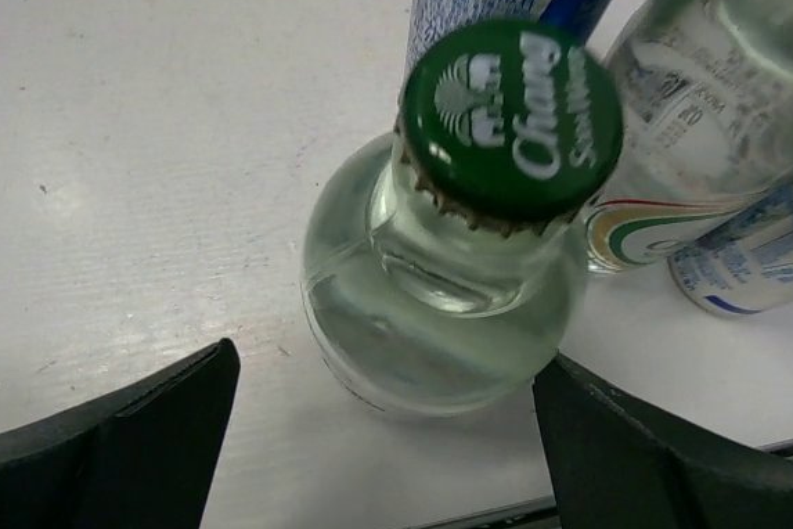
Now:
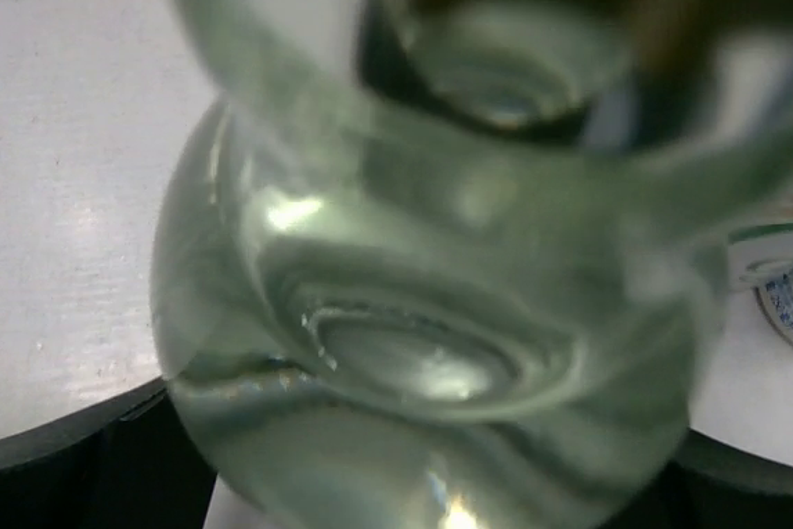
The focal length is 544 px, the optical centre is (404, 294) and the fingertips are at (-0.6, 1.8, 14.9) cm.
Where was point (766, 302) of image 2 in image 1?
[675, 271]
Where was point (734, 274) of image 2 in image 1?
[635, 252]
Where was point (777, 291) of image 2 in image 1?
[681, 263]
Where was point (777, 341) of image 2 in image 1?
[683, 300]
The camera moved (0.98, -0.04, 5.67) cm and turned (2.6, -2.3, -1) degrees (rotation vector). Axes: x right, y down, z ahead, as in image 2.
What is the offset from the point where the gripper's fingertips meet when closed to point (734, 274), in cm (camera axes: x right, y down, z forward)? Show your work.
Match in image 1: (635, 252)
Lens distortion: small
Without the rotation = (635, 252) rotated by (-2.6, 2.3, 1) degrees = (661, 281)
Disparity in x = 661 − 734 = -73 px
Pixels from centre = 661 − 404 = 257 px
Depth = (focal length × move right − pixels from centre × move ahead) / disparity = (544 × 0.98 − 257 × 5.67) / (-73) = (533.12 − 1457.19) / (-73) = -924.07 / (-73) = 12.7 cm
Right of the camera = (x − centre x) × depth / focal length = (734 − 404) × 12.7 / 544 = 7.7 cm
Down from the camera = (y − centre y) × depth / focal length = (274 − 294) × 12.7 / 544 = -0.5 cm
Offset = (right, down, depth) − fingertips = (7.7, -0.5, 12.7) − (-0.6, 1.8, 14.9) = (8.3, -2.3, -2.2) cm
If I closed now, would that point be between the fingertips? no
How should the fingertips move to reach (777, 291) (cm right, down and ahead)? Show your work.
Match in image 1: (681, 263)
Lens distortion: small
Without the rotation = (681, 263) rotated by (-2.6, 2.3, 1) degrees = (709, 292)
Disparity in x = 709 − 777 = -68 px
Pixels from centre = 709 − 404 = 305 px
Depth = (focal length × move right − pixels from centre × move ahead) / disparity = (544 × 0.98 − 305 × 5.67) / (-68) = (533.12 − 1729.35) / (-68) = -1196.23 / (-68) = 17.6 cm
Right of the camera = (x − centre x) × depth / focal length = (777 − 404) × 17.6 / 544 = 12.1 cm
Down from the camera = (y − centre y) × depth / focal length = (291 − 294) × 17.6 / 544 = -0.1 cm
Offset = (right, down, depth) − fingertips = (12.1, -0.1, 17.6) − (-0.6, 1.8, 14.9) = (12.7, -1.9, 2.7) cm
If I closed now, would that point be between the fingertips? no
